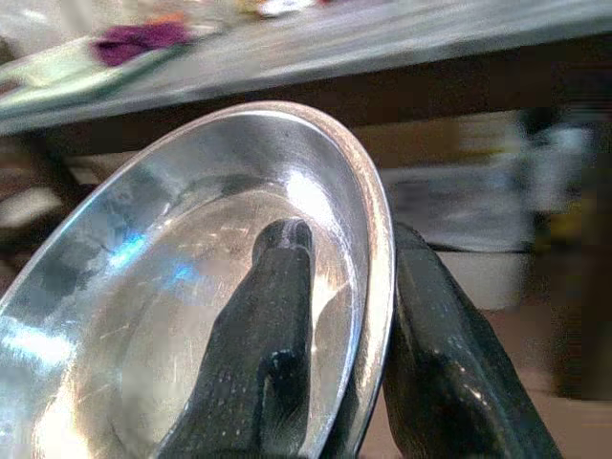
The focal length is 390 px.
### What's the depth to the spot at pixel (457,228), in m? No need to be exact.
Around 0.88 m

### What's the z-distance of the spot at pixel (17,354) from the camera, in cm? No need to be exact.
Around 16 cm

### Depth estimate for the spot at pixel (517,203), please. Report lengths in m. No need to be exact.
Around 0.88 m

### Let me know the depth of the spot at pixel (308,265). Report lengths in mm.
Around 78 mm

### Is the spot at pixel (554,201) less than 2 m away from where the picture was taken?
Yes

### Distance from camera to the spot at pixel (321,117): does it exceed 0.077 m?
Yes

